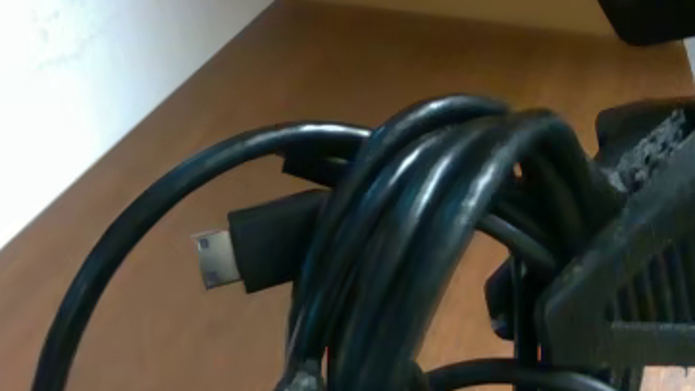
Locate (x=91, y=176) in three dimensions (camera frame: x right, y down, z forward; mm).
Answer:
(-286, -22, 709)

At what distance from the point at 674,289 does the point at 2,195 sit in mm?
639

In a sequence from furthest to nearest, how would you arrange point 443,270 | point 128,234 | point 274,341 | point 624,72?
point 624,72 > point 274,341 > point 128,234 > point 443,270

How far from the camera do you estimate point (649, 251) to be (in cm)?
13.3

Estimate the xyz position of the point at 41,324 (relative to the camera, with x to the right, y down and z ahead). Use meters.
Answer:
(-0.269, 0.113, 0.562)

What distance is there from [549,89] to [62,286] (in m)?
0.566

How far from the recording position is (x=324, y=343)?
10.6 centimetres

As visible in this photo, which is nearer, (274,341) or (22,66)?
(274,341)

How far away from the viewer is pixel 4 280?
0.607 metres

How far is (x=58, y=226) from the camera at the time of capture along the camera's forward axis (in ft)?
2.141

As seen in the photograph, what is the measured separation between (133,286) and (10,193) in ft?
0.562

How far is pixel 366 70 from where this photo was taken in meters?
0.807

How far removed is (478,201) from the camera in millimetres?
103

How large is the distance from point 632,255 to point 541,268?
0.76 inches

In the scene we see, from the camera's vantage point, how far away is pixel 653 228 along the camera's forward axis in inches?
5.22

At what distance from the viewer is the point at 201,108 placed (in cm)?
78.3

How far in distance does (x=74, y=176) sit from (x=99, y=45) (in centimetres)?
14.7

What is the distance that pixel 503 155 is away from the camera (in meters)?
0.108

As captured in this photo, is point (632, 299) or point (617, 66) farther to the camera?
point (617, 66)

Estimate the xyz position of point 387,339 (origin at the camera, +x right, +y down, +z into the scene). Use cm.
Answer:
(0.6, 2.2, 9.6)

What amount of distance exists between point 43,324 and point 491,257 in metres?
0.401

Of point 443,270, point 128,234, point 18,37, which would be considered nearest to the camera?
point 443,270

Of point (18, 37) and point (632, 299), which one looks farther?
point (18, 37)
